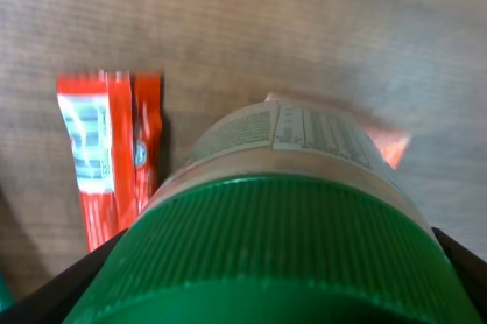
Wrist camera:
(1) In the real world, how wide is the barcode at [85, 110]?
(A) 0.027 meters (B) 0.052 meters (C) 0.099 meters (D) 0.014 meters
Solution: (D)
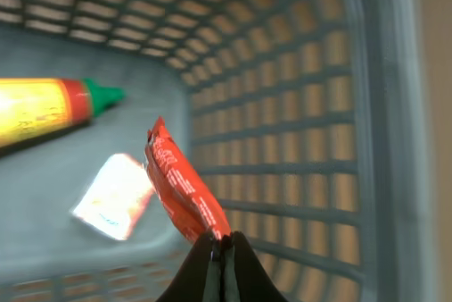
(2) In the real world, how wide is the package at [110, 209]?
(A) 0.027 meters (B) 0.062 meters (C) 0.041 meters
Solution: (B)
